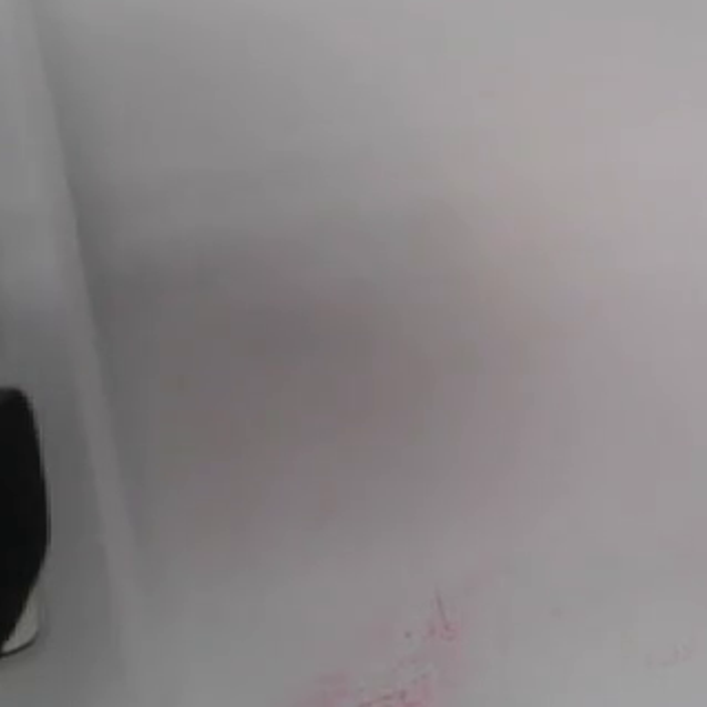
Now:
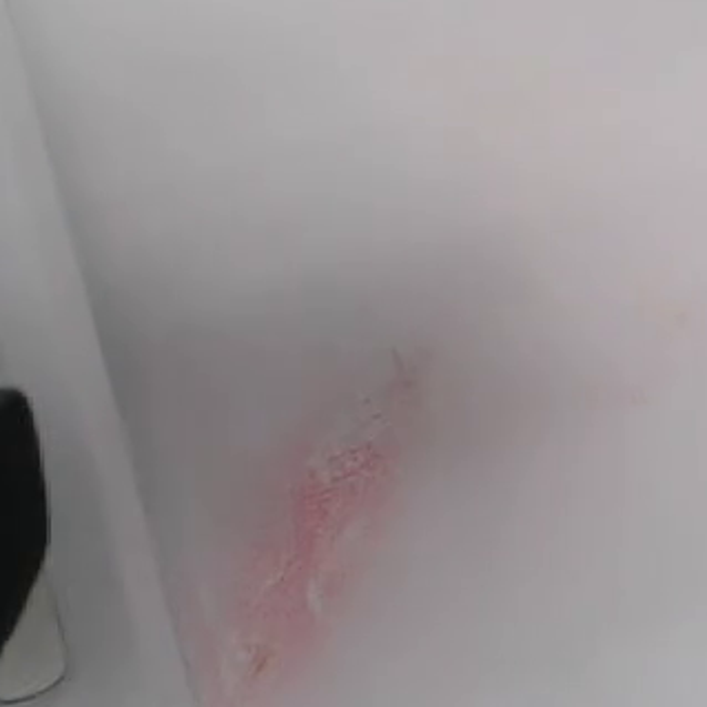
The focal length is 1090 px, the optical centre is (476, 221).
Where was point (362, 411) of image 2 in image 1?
[398, 653]
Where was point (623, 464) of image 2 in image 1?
out of view
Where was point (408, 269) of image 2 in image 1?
[457, 500]
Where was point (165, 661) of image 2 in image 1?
out of view
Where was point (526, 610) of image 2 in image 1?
out of view
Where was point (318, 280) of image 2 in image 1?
[363, 505]
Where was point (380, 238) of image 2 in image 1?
[430, 464]
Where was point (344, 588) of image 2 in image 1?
out of view
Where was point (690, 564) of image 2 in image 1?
out of view
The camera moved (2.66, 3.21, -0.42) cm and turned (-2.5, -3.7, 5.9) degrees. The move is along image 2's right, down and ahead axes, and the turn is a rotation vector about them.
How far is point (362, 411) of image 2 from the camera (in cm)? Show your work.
Same point in image 1: (398, 653)
Lens distortion: small
Corrected for the turn = (398, 653) rotated by (2.5, 3.7, -5.9) degrees = (511, 600)
Disparity in y = 600 - 411 = 189 px
Pixels from centre = 600 - 221 = 379 px
Depth = (focal length · move down - pixels from centre · move ahead) / disparity = (1090 · 3.21 - 379 · (-0.42)) / 189 = (3498.9 - (-159.18)) / 189 = 3658.08 / 189 = 19.4 cm
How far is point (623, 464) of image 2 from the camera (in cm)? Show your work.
Same point in image 1: out of view, so can't triangulate
Depth by eye ≈ 19.6 cm
